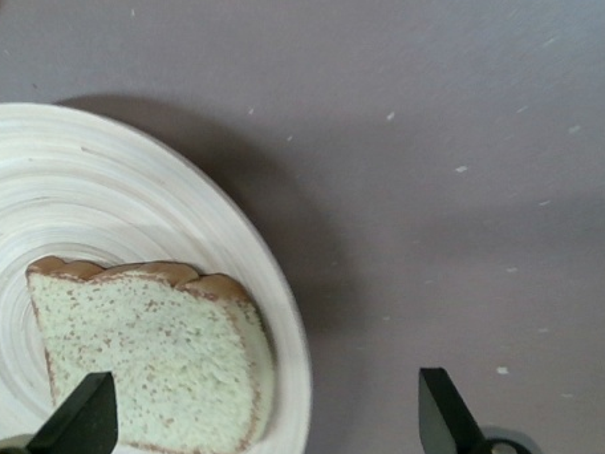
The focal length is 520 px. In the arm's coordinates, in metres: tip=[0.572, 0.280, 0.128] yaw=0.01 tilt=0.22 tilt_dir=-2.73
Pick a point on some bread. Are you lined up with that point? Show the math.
Bread: at (179, 336)
Where the gripper would land: (326, 252)
Gap right in the picture ~ -0.073 m
Gap up in the picture ~ -0.038 m
Picture right, in the arm's axes = (cos(yaw), sin(yaw)) = (cos(0.01), sin(0.01)) = (1.000, 0.010)
Picture up, in the arm's axes = (-sin(yaw), cos(yaw)) = (-0.010, 1.000)
Move = gap right * picture right + gap up * picture up = -0.073 * (1.000, 0.010) + (-0.038) * (-0.010, 1.000) = (-0.073, -0.039) m
Goal = tip + move = (0.572, 0.280) + (-0.073, -0.039) = (0.499, 0.241) m
Length of the move = sqrt((-0.073)**2 + (-0.039)**2) = 0.083 m
Lined up (within 0.02 m)? 0.083 >= 0.02, so no
